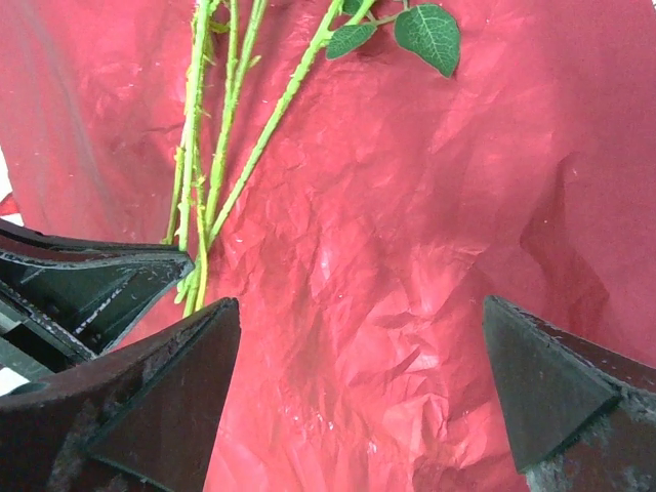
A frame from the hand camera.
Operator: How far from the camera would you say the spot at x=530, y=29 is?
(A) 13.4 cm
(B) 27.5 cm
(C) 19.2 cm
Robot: C
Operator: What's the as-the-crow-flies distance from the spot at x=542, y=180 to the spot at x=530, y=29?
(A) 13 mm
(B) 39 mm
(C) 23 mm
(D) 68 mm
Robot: D
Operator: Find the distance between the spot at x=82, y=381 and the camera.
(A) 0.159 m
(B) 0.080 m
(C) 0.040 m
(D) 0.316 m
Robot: B
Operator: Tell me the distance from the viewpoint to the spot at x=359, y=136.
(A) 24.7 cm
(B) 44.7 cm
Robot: A
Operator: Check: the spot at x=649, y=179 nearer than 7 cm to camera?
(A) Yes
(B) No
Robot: B
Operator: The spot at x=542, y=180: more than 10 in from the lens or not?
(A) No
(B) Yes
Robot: A
